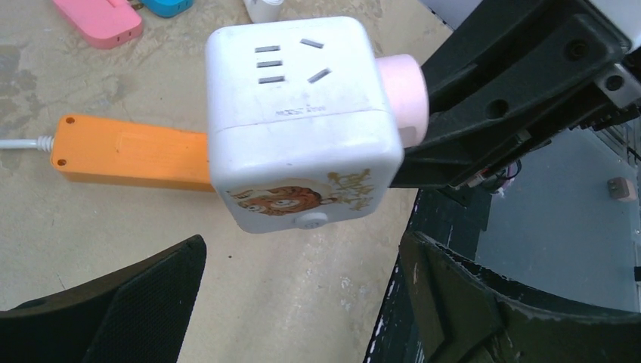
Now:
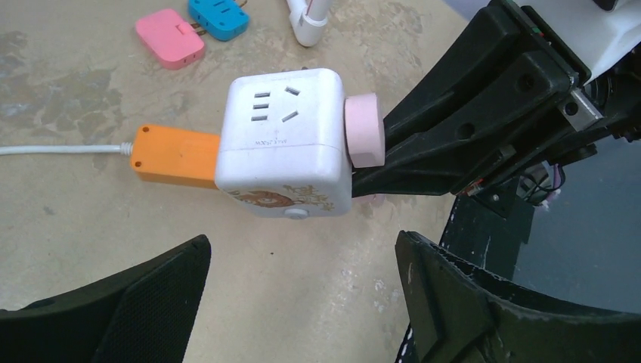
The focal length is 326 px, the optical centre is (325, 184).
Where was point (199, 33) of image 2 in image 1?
[135, 7]
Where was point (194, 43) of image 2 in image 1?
[129, 18]
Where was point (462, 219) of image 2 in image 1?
[426, 210]
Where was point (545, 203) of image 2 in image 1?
[501, 190]
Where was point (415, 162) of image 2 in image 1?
moved
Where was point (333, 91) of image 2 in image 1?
moved
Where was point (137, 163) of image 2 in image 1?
[61, 161]
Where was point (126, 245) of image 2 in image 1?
[52, 259]
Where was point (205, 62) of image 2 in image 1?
[143, 41]
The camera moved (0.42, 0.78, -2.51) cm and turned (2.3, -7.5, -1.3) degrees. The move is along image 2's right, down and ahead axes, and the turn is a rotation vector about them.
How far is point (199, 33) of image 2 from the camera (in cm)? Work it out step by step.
Same point in image 1: (135, 7)
Lens distortion: small
Corrected for the turn = (135, 7) rotated by (-2.3, 7.5, 1.3) degrees = (195, 30)
Disparity in x = 195 - 199 = -4 px, too small to triangulate
Depth ~ 39.8 cm
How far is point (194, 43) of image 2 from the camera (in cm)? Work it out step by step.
Same point in image 1: (129, 18)
Lens distortion: small
Corrected for the turn = (129, 18) rotated by (-2.3, 7.5, 1.3) degrees = (189, 41)
Disparity in x = 189 - 194 = -5 px, too small to triangulate
Depth ~ 37.6 cm
